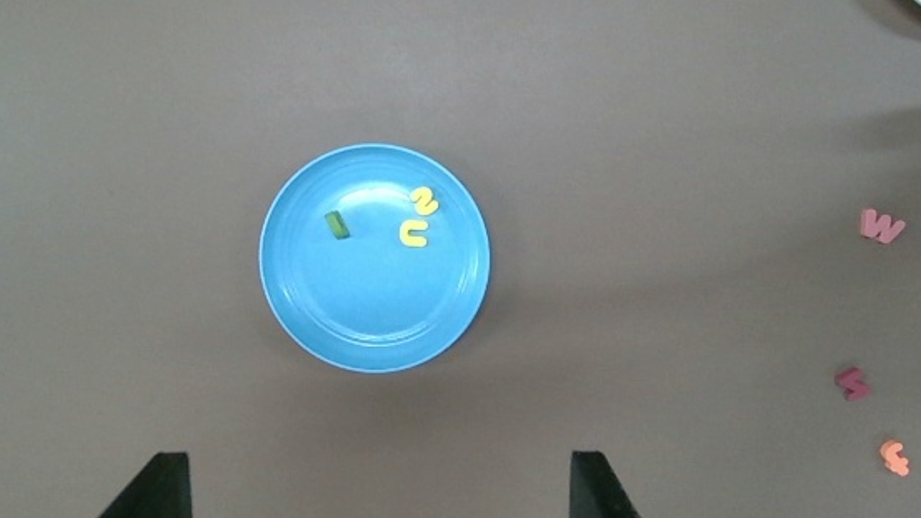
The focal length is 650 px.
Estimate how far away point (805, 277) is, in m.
0.568
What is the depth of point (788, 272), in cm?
56.8
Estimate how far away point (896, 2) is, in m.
0.547
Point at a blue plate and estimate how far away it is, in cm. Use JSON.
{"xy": [302, 298], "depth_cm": 56.5}
